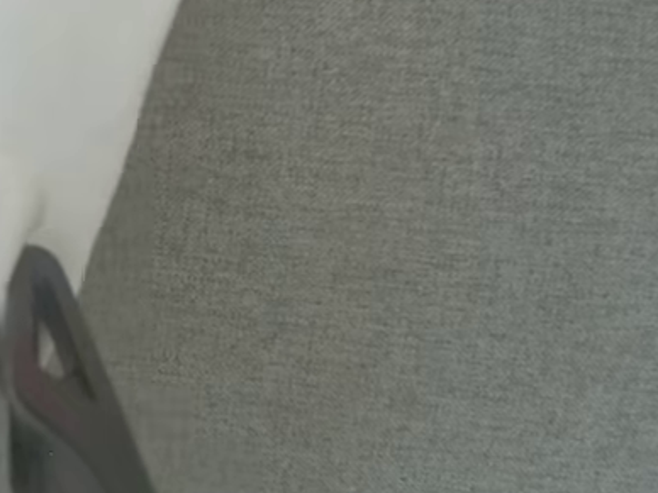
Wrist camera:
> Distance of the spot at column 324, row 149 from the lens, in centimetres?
17.2 centimetres from the camera.
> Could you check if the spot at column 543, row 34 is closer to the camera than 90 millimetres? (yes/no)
no
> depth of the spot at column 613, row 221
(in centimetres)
About 18.9 centimetres from the camera.
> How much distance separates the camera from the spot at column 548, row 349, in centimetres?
Roughly 18.8 centimetres from the viewpoint.
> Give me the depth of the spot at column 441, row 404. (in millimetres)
183 millimetres.
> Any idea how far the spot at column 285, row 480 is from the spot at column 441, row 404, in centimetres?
~3.4 centimetres
